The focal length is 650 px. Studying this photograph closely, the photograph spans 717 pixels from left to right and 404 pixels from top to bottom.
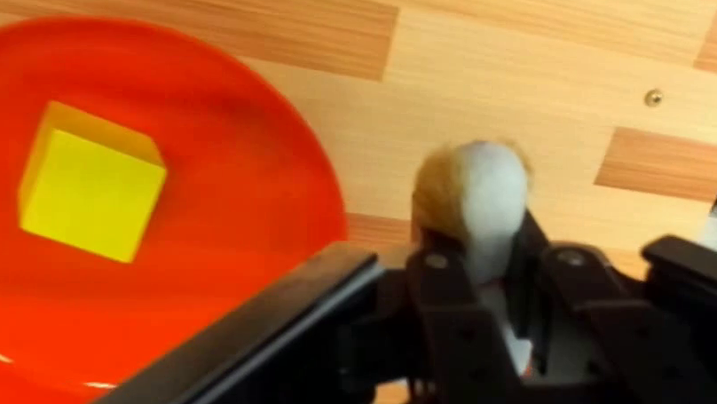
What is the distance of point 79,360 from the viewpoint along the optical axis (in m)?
0.29

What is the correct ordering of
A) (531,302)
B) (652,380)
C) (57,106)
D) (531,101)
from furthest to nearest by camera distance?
1. (531,101)
2. (57,106)
3. (531,302)
4. (652,380)

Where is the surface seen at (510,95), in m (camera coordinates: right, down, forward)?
(0.064, -0.045, 0.272)

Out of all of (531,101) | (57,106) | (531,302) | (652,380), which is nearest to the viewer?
(652,380)

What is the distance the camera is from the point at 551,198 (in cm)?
29.8

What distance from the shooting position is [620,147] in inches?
11.49

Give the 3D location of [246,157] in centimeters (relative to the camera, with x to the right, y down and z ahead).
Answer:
(-4.6, -1.8, 26.6)

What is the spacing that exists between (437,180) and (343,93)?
0.374 feet

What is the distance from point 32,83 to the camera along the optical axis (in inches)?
9.52

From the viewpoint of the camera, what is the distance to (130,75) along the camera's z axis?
24.5 cm

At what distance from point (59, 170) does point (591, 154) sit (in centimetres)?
22.0

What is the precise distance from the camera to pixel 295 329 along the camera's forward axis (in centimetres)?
10.8

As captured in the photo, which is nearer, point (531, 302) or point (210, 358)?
point (210, 358)

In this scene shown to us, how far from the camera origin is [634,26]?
0.876 ft

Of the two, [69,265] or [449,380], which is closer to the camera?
[449,380]

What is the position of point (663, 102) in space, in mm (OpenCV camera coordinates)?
(135, -44, 285)

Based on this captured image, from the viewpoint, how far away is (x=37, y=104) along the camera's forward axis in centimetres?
24.6

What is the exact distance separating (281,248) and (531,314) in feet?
0.53

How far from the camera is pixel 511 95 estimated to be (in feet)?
0.89

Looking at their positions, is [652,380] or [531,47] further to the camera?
[531,47]

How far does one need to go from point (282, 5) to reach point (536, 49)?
10.5cm

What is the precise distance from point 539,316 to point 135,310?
0.679 ft
